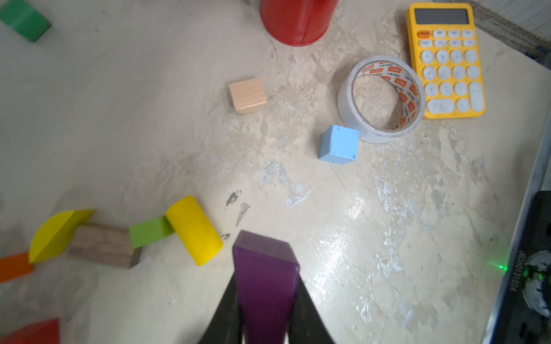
A ruler laid along the yellow cylinder would read about 57 millimetres.
